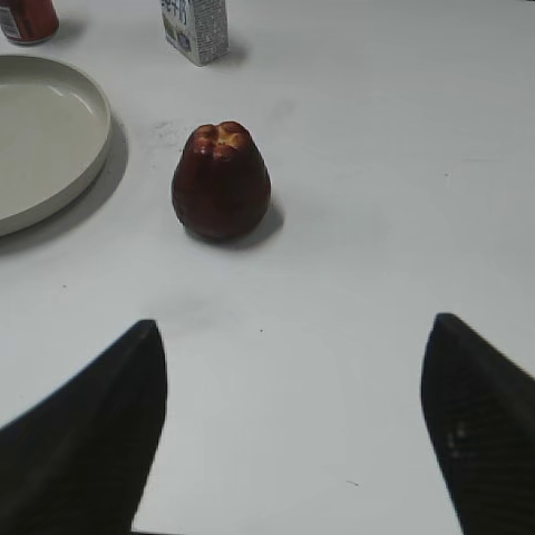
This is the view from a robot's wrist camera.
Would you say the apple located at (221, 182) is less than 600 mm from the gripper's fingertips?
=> yes
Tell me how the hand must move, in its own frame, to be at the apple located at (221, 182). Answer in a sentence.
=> The TCP reaches the apple located at (221, 182) after a tool-frame translation of 4.5 cm left, 3.5 cm down and 24.1 cm forward.
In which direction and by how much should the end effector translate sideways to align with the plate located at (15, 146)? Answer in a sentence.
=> For the fingers to line up with the plate located at (15, 146), the hand should shift 22.4 cm left.
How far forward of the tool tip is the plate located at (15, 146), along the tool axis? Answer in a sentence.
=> The plate located at (15, 146) lies ahead of the gripper tips, along the gripper axis, by 35.0 cm.
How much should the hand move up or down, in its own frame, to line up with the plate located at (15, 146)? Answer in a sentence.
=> In the end effector's frame, the vertical correction needed to align with the plate located at (15, 146) is 3.8 cm down.
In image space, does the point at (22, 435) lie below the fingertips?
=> Yes.
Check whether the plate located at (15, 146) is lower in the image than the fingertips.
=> No.
